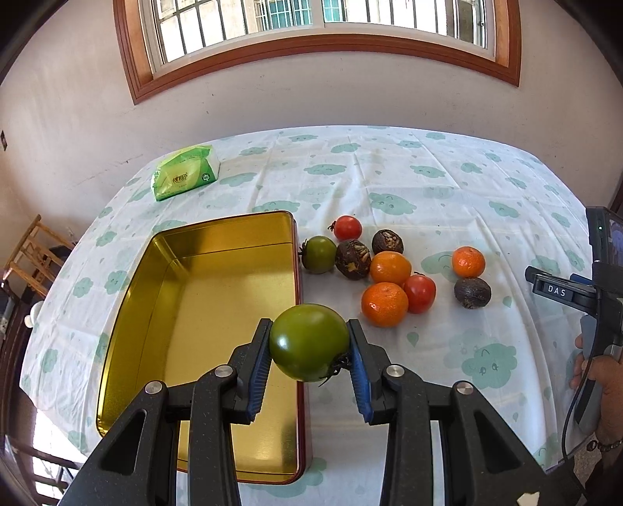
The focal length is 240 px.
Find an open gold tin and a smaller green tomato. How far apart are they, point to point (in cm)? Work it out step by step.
Open gold tin: pixel (156, 273), depth ≈ 24.3 cm
Smaller green tomato: pixel (319, 254), depth ≈ 22.7 cm
Gap in the image plane ≈ 19.3 cm
Depth gap = 24.3 − 22.7 = 1.6 cm
Distance = √(gap in the image plane² + depth gap²) = √(19.3² + 1.6²) = 19.4 cm
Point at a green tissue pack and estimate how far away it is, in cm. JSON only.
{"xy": [185, 177], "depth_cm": 38.4}
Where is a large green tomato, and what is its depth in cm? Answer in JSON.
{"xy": [310, 343], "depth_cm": 9.1}
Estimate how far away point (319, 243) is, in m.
0.229
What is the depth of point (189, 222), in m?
0.333
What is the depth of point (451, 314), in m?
0.198
